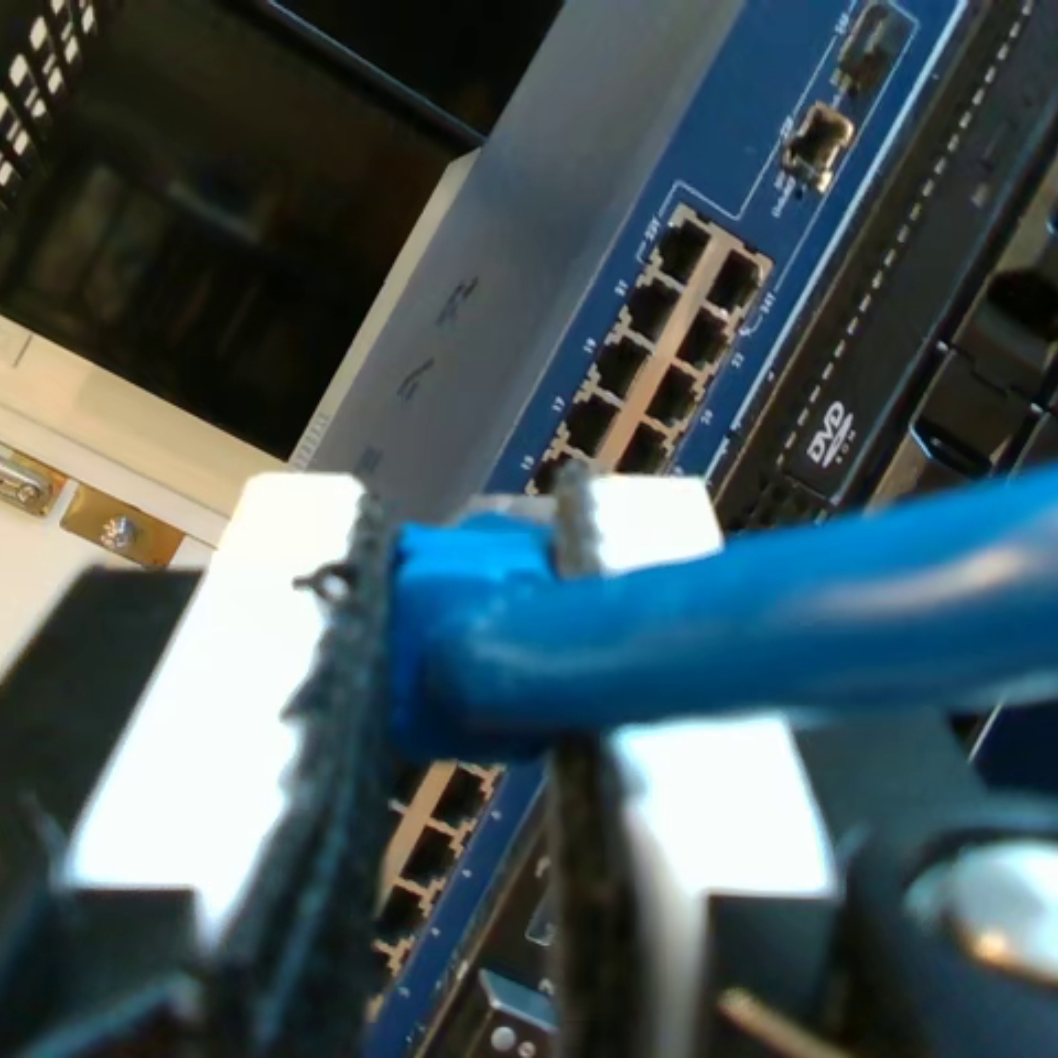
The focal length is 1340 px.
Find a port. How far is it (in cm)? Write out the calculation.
Position in the image: (814, 148)
Edges: (799, 179), (836, 114)
Apparent span = sqrt((836 - 799)**2 + (179 - 114)**2) = 75 px
Physical span ~ 1.6 cm
Distance from the camera = focal length * physical span / apparent span = 1340 * 1.6 / 75 = 28.6 cm
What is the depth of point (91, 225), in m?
2.557
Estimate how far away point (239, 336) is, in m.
2.662
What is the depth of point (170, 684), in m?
0.078
